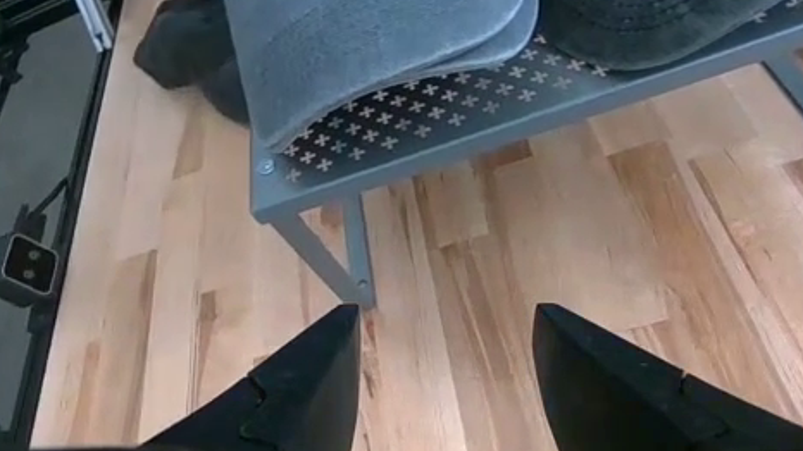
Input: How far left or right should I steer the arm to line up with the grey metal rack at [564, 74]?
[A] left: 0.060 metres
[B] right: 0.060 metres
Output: B
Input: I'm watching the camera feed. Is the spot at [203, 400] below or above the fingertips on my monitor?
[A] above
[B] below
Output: B
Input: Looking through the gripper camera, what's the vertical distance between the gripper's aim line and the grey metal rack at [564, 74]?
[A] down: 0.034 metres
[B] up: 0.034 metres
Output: B
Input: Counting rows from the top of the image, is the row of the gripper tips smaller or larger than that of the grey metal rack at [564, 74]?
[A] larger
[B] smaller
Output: A
